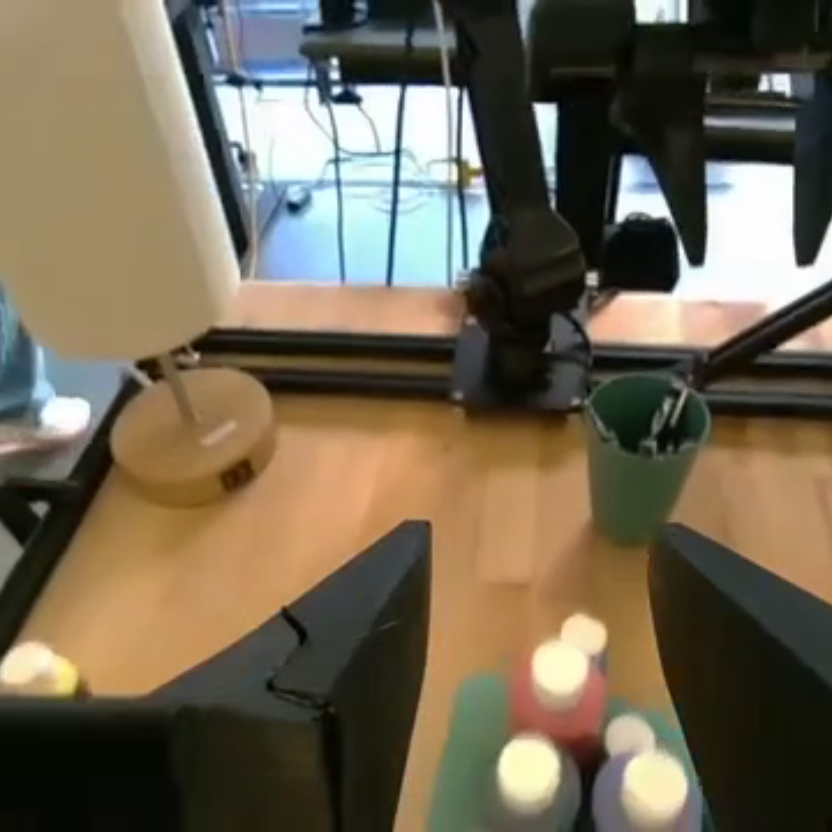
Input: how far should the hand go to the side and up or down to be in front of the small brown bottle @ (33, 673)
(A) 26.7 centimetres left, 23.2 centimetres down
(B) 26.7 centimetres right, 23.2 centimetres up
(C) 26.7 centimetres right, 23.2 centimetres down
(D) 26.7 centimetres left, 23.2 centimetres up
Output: A
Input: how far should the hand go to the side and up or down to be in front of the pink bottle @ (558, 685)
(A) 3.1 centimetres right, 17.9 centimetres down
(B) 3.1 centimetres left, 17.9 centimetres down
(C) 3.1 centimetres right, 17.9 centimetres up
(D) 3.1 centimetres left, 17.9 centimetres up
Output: A
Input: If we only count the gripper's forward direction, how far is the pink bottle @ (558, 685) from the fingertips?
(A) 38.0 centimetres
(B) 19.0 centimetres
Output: B
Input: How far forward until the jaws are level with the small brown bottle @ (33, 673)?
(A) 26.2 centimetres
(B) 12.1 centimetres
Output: A
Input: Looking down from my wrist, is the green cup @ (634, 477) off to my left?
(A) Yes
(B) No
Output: B
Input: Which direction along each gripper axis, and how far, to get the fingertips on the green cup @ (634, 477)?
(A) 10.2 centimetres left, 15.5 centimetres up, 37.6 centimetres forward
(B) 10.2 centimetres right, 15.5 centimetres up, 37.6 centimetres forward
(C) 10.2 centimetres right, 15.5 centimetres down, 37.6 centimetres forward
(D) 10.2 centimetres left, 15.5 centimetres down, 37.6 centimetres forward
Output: C
